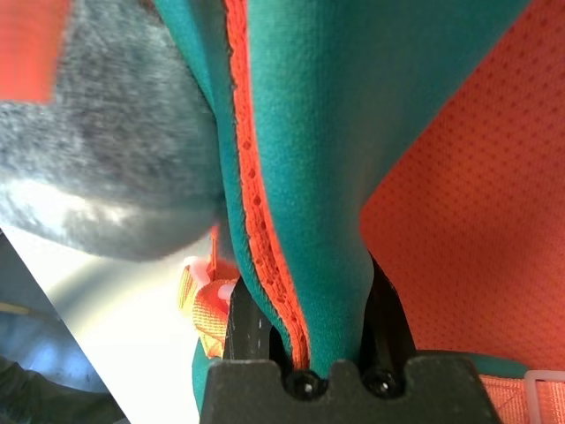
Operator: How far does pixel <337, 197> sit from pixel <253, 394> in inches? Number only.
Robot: 1.5
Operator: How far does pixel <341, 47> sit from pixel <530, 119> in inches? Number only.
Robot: 3.2
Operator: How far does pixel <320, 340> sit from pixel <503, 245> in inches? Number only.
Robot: 3.3
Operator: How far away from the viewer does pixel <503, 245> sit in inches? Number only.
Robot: 4.6
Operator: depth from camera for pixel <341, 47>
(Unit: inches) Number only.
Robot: 2.0
